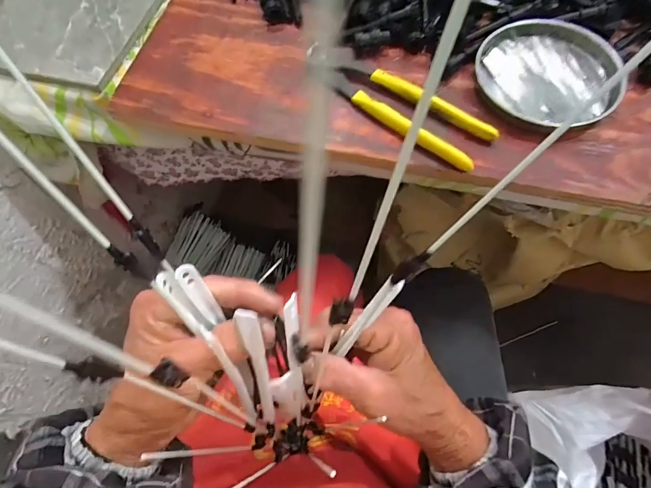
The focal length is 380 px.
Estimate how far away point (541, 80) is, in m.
0.367
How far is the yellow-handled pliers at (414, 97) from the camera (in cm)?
37.2
